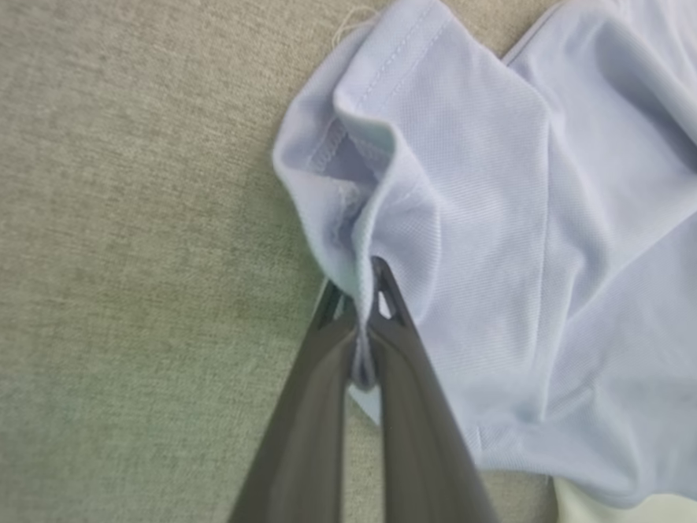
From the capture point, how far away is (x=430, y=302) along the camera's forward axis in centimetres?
12.9

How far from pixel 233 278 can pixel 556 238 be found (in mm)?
124

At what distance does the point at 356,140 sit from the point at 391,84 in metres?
0.03

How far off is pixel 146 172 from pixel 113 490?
0.09 m

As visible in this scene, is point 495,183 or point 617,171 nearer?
point 495,183

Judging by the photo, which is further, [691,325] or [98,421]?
[691,325]

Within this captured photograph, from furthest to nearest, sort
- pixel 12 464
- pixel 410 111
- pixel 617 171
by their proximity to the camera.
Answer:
pixel 617 171 → pixel 410 111 → pixel 12 464

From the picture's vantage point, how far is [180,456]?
0.11 m

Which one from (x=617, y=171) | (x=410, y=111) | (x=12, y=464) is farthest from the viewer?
(x=617, y=171)

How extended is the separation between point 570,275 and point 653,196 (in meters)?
0.07

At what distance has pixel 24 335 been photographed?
0.09 meters

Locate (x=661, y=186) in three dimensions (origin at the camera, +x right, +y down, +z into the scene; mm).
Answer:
(156, -38, 185)

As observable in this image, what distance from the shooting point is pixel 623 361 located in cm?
17.1

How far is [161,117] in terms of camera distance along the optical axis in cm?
10.0

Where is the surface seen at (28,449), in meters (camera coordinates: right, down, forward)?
(-0.079, 0.047, 0.093)

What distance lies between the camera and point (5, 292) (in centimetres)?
8.9

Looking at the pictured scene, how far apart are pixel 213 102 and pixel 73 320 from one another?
0.224 ft

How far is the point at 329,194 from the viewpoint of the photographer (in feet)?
0.35

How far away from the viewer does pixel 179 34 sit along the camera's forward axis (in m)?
0.10

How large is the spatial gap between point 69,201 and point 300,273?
0.06m

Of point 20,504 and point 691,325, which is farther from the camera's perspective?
point 691,325

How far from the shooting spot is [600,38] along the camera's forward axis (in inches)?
6.23

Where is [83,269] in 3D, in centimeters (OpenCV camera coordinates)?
(-6.7, 0.2, 9.5)
